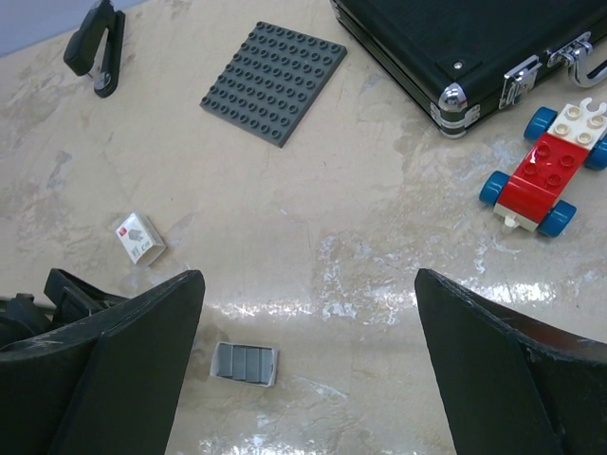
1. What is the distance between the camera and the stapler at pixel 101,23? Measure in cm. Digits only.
51.3
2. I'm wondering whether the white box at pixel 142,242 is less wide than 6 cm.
Yes
